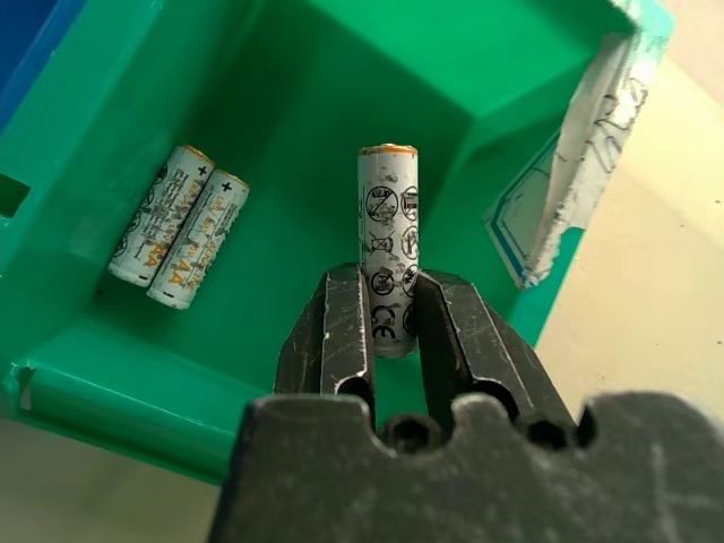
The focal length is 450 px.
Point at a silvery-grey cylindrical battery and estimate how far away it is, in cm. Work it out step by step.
Location: (389, 249)
Opposite edges: (388, 145), (388, 356)
Apparent size = 356 - 145 = 211 px
True size ~ 4.6 cm
Distance from the camera = focal length * true size / apparent size = 450 * 4.6 / 211 = 9.8 cm
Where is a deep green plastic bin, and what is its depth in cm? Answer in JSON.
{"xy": [282, 102], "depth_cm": 17.9}
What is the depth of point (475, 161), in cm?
18.9
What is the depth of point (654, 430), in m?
0.052
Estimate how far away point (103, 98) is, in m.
0.088
